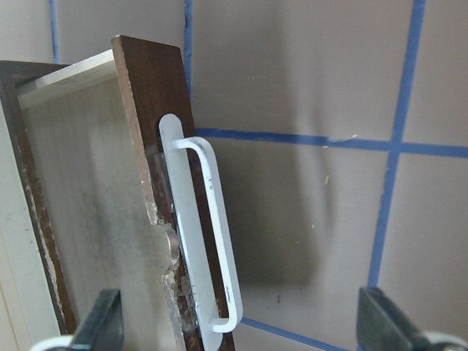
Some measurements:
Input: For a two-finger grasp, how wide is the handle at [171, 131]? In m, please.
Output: Approximately 0.038m.
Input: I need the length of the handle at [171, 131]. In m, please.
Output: Somewhere around 0.160m.
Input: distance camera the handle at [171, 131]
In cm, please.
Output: It's 30.8cm away.
